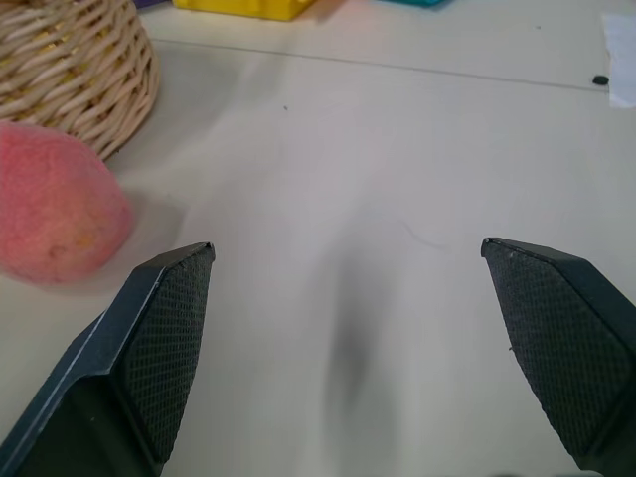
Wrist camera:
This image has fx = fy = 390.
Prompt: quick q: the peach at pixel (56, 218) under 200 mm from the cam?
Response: Yep

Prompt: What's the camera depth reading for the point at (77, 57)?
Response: Roughly 202 mm

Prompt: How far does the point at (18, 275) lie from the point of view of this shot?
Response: Roughly 164 mm

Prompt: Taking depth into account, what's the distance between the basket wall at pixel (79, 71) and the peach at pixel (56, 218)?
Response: Roughly 99 mm

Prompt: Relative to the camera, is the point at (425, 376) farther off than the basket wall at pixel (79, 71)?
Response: Nope

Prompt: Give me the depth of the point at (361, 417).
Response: Roughly 139 mm

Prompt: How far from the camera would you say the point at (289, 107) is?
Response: Roughly 268 mm

